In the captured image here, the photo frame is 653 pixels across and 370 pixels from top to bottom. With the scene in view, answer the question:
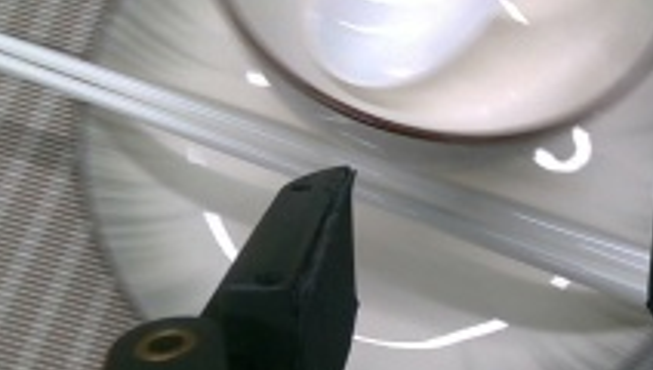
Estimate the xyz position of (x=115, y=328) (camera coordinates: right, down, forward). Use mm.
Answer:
(-59, 41, 206)

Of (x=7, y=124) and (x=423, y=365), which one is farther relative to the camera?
(x=7, y=124)

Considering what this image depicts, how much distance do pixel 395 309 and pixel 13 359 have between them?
0.107 m

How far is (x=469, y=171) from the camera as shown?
0.204m

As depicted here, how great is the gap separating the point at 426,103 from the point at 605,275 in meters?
0.073

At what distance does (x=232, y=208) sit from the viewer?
0.205 metres

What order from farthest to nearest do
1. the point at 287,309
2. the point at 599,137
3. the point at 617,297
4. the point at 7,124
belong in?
1. the point at 7,124
2. the point at 599,137
3. the point at 617,297
4. the point at 287,309

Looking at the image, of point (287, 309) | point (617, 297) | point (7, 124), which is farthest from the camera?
point (7, 124)

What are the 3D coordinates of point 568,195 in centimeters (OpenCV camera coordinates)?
(7.6, 0.3, 20.0)

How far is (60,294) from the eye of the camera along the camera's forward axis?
0.209 meters

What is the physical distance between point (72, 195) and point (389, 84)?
0.335 ft

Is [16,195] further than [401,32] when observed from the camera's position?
Yes

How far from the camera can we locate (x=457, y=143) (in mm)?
138

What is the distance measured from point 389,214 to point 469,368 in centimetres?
5.0

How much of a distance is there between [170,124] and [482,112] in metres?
0.085

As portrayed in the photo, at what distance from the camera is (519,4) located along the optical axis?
18.5 centimetres

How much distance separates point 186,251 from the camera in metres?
0.197

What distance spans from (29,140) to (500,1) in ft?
0.486

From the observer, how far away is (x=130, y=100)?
18.9cm

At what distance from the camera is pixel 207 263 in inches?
7.77

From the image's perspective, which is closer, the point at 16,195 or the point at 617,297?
the point at 617,297

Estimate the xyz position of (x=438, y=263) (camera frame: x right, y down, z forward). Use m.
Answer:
(0.034, 0.024, 0.198)

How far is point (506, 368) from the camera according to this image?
0.182 meters
